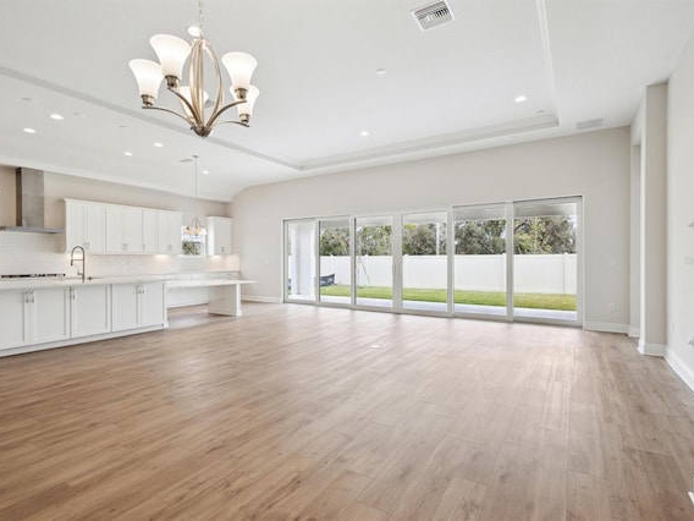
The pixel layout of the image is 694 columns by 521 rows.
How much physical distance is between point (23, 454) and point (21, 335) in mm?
3078

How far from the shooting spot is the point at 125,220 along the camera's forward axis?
815cm

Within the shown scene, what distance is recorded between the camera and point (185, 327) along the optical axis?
6.36m

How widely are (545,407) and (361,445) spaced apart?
5.33 ft

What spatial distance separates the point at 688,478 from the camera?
2.00 metres

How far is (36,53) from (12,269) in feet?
16.4

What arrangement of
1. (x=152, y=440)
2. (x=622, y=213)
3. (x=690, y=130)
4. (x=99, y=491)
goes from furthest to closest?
(x=622, y=213) > (x=690, y=130) > (x=152, y=440) > (x=99, y=491)

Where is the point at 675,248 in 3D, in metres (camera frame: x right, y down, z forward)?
(3.65, -0.13, 4.09)

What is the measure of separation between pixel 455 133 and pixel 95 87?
5.55 metres

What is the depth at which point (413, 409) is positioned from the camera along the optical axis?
2885mm

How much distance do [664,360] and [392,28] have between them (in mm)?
4784

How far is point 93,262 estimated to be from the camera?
309 inches

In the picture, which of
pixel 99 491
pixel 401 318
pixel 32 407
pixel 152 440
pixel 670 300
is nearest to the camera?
pixel 99 491

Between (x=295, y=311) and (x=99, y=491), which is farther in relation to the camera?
(x=295, y=311)

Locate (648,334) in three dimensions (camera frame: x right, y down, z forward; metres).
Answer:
(3.73, 0.92, 4.55)

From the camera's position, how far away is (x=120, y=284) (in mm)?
5403

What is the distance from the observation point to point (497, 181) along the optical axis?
6.88 m

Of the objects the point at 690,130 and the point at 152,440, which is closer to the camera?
the point at 152,440

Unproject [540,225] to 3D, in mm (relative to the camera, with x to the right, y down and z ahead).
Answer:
(3527, -635, 6642)

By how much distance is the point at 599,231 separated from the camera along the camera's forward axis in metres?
6.03

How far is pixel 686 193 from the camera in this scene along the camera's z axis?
3722mm

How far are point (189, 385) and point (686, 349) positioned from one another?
4.93 m

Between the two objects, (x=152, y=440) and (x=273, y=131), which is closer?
(x=152, y=440)
